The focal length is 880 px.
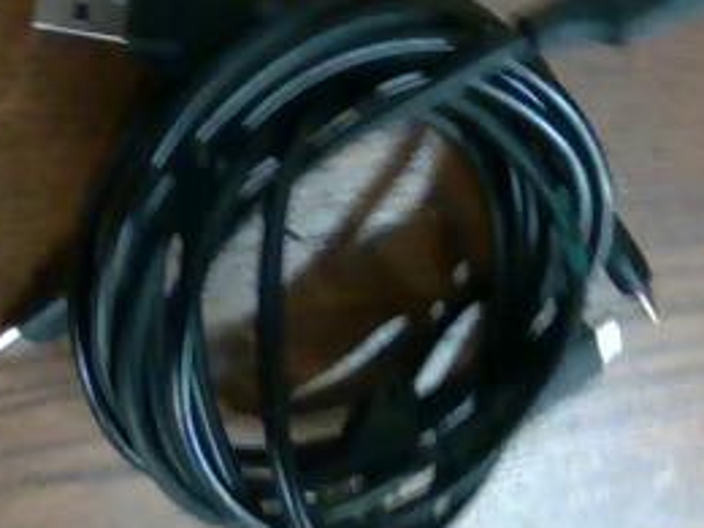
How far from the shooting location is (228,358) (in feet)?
0.531

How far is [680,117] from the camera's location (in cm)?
19.7

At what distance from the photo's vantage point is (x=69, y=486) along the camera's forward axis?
156 mm

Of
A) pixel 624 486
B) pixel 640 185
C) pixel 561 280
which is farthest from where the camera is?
pixel 624 486

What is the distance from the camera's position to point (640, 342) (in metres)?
0.223

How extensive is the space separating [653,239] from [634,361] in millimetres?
34

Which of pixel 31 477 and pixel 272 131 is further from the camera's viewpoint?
pixel 31 477

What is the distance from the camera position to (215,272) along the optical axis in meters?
0.153

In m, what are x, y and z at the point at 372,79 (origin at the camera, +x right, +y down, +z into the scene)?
(0.002, -0.026, 0.131)

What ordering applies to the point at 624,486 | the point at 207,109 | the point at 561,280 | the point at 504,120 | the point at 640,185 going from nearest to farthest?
the point at 207,109 → the point at 504,120 → the point at 561,280 → the point at 640,185 → the point at 624,486

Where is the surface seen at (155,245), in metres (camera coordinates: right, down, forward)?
(-0.028, -0.003, 0.125)

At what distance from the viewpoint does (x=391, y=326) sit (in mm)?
179

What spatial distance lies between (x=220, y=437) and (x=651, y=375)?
0.443 feet

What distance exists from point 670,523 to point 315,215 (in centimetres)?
17.1

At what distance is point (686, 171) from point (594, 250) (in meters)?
0.050

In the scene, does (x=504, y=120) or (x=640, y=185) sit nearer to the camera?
(x=504, y=120)

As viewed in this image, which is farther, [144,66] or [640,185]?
[640,185]

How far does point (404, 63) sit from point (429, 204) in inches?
1.76

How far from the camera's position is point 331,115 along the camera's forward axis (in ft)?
0.431

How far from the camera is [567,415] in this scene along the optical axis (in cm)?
22.1

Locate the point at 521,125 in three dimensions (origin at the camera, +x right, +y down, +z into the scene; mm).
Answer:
(27, -22, 151)

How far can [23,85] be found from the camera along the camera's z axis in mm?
124

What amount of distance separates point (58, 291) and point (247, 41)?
0.168 ft
